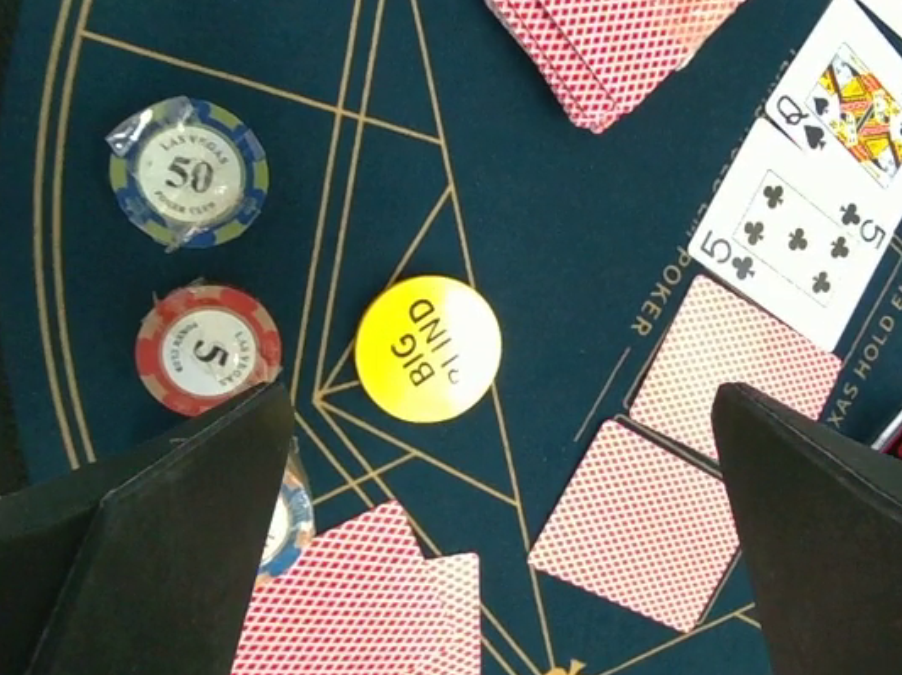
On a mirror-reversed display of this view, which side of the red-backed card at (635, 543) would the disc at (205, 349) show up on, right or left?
right
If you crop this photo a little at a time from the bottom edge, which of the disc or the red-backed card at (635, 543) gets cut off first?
the red-backed card
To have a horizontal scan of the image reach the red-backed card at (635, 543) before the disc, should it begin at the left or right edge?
right
